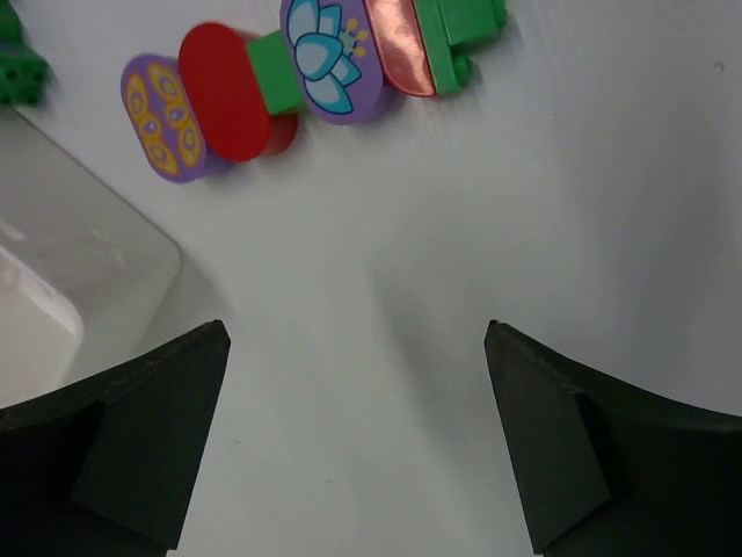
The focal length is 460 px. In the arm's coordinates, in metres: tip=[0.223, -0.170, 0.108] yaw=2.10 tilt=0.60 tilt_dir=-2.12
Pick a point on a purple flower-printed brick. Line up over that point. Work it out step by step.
Purple flower-printed brick: at (346, 89)
Going straight down, the gripper lands at: (423, 248)
Error right in the image: about -0.029 m
Error up in the image: about 0.079 m
Image right, in the arm's axes = (cos(yaw), sin(yaw)) = (cos(2.10), sin(2.10)) = (-0.505, 0.863)
Image up, in the arm's axes = (-sin(yaw), cos(yaw)) = (-0.863, -0.505)
Move = error right * image right + error up * image up = -0.029 * (-0.505, 0.863) + 0.079 * (-0.863, -0.505) = (-0.054, -0.065) m
Target = tip + move = (0.223, -0.170) + (-0.054, -0.065) = (0.169, -0.235) m
Distance to move = sqrt((-0.054)^2 + (-0.065)^2) = 0.085 m
Lined up already (within 0.02 m)? 0.085 >= 0.02, so no
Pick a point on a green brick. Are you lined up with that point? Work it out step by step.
Green brick: at (274, 70)
Going straight down, the gripper lands at: (423, 248)
Error right in the image: about -0.064 m
Error up in the image: about 0.087 m
Image right, in the arm's axes = (cos(yaw), sin(yaw)) = (cos(2.10), sin(2.10)) = (-0.505, 0.863)
Image up, in the arm's axes = (-sin(yaw), cos(yaw)) = (-0.863, -0.505)
Move = error right * image right + error up * image up = -0.064 * (-0.505, 0.863) + 0.087 * (-0.863, -0.505) = (-0.043, -0.099) m
Target = tip + move = (0.223, -0.170) + (-0.043, -0.099) = (0.180, -0.269) m
Distance to move = sqrt((-0.043)^2 + (-0.099)^2) = 0.108 m
Lined up (within 0.02 m)? 0.108 >= 0.02, so no
